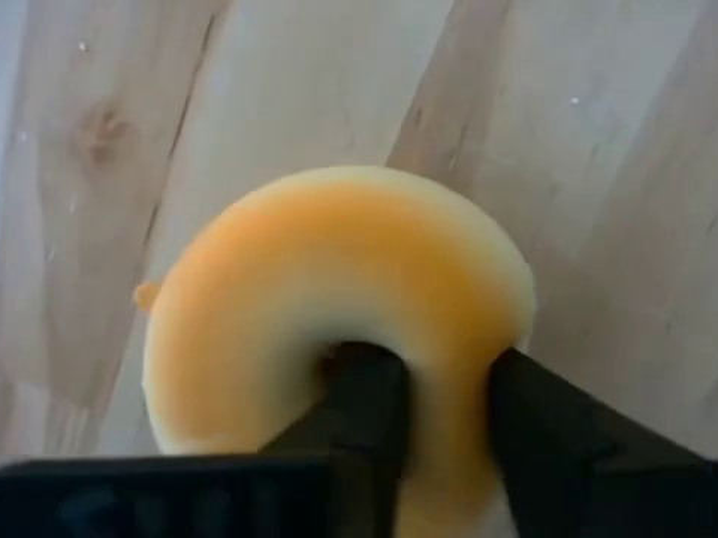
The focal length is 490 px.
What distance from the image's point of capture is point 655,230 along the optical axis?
3.99 inches

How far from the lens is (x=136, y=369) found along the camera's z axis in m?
0.139

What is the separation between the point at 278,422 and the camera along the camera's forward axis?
99 mm

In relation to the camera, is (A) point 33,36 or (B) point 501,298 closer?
(B) point 501,298

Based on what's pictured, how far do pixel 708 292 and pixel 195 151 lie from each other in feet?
0.405

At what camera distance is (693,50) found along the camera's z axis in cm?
9.2

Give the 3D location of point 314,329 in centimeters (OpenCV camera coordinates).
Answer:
(-0.8, 1.2, 9.4)

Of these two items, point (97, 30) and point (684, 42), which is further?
point (97, 30)

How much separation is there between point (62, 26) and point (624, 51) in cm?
12.5

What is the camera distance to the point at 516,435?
3.19 inches

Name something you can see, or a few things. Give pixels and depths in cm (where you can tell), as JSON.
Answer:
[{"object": "small orange donut", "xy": [334, 292], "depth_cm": 9.1}, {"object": "ring", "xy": [446, 372]}]

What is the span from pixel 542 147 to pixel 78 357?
135 mm

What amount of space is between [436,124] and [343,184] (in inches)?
1.15

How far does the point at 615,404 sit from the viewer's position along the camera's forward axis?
11.3 centimetres

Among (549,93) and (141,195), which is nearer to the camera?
(549,93)

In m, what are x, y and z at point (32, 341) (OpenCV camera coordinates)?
(-0.091, 0.020, 0.144)

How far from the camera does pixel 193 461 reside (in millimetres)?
37

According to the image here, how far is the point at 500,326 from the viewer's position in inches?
3.55
